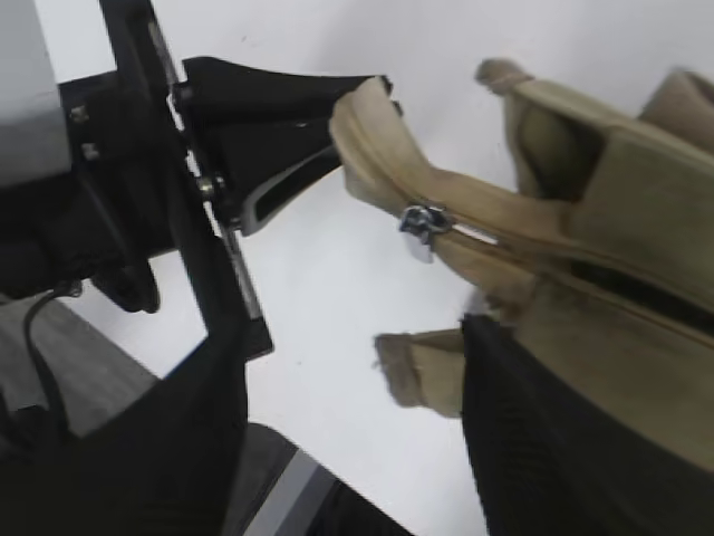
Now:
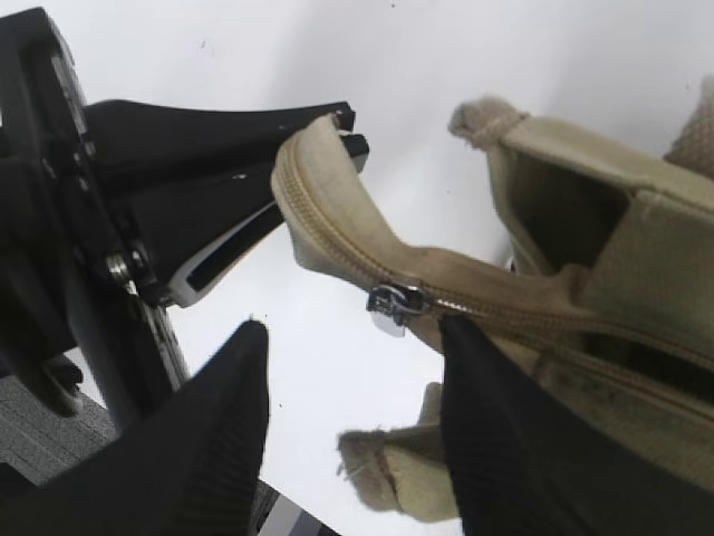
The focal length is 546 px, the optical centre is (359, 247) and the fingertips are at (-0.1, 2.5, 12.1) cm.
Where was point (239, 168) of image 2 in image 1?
[301, 118]
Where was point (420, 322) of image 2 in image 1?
[443, 246]
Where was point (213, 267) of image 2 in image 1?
[274, 199]
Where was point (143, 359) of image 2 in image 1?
[220, 267]
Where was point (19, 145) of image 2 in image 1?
[131, 83]
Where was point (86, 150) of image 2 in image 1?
[181, 94]
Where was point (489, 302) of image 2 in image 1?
[497, 227]
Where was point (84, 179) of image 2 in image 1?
[179, 115]
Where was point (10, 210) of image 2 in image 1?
[137, 126]
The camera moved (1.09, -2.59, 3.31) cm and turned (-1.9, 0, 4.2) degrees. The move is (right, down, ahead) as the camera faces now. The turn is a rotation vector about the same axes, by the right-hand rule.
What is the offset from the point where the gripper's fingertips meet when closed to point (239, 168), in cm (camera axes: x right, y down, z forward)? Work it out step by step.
Same point in image 1: (301, 118)
Lens distortion: small
With the camera's turn undone = (301, 118) rotated by (1.9, 0, -4.2) degrees = (290, 103)
Disparity in y = 103 - 168 = -65 px
Pixels from centre = 103 - 247 = -144 px
Depth = (focal length * move down - pixels from centre * move ahead) / disparity = (546 * (-2.59) - (-144) * 3.31) / (-65) = (-1414.14 - (-476.64)) / (-65) = -937.5 / (-65) = 14.4 cm
Right of the camera = (x - centre x) * depth / focal length = (239 - 359) * 14.4 / 546 = -3.2 cm
Down from the camera = (y - centre y) * depth / focal length = (168 - 247) * 14.4 / 546 = -2.1 cm
Offset = (right, down, depth) - fingertips = (-3.2, -2.1, 14.4) - (-0.1, 2.5, 12.1) = (-3.1, -4.6, 2.3) cm
Between the fingers? no
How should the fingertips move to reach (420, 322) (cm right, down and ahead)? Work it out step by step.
Same point in image 1: (443, 246)
Lens distortion: small
With the camera's turn undone = (443, 246) rotated by (1.9, 0, -4.2) degrees = (442, 222)
Disparity in y = 222 - 322 = -100 px
Pixels from centre = 222 - 247 = -25 px
Depth = (focal length * move down - pixels from centre * move ahead) / disparity = (546 * (-2.59) - (-25) * 3.31) / (-100) = (-1414.14 - (-82.75)) / (-100) = -1331.39 / (-100) = 13.3 cm
Right of the camera = (x - centre x) * depth / focal length = (420 - 359) * 13.3 / 546 = 1.5 cm
Down from the camera = (y - centre y) * depth / focal length = (322 - 247) * 13.3 / 546 = 1.8 cm
Offset = (right, down, depth) - fingertips = (1.5, 1.8, 13.3) - (-0.1, 2.5, 12.1) = (1.6, -0.7, 1.2) cm
Between the fingers? maybe
